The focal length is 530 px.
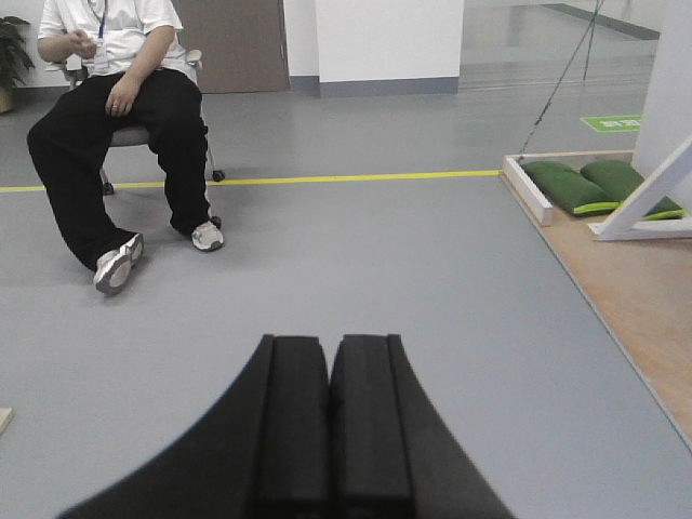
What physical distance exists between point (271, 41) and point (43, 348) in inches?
111.41

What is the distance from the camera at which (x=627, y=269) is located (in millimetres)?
1688

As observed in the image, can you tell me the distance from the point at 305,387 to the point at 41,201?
2.619 meters

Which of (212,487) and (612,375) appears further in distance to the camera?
(612,375)

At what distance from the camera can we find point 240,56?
12.527 feet

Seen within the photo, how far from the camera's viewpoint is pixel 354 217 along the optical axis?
211.9 centimetres

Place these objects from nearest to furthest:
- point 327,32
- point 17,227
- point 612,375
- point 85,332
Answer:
point 612,375 < point 85,332 < point 17,227 < point 327,32

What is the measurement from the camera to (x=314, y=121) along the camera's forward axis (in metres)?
3.253

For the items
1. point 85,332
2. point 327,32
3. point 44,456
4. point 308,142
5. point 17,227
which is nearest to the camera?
point 44,456

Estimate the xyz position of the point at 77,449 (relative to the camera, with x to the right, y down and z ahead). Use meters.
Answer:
(-0.569, 0.467, 1.197)

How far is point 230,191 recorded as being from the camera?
2392 millimetres

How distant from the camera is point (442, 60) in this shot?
358.9 centimetres

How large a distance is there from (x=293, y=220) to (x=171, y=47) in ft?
2.532

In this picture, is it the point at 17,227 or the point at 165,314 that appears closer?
the point at 165,314

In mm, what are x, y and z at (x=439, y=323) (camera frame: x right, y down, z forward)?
(292, 244, 1522)

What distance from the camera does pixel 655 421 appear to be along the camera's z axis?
1.197 metres

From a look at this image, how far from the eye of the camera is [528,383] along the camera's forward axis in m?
1.310

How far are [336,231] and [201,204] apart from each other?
1.645 feet

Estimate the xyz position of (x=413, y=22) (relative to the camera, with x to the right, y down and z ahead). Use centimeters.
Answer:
(49.8, -138.1, 348.1)

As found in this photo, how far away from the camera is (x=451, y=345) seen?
1.440 m

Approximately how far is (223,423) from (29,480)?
129.1 cm

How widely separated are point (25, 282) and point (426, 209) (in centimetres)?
146.1

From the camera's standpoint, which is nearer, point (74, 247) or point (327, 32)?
point (74, 247)
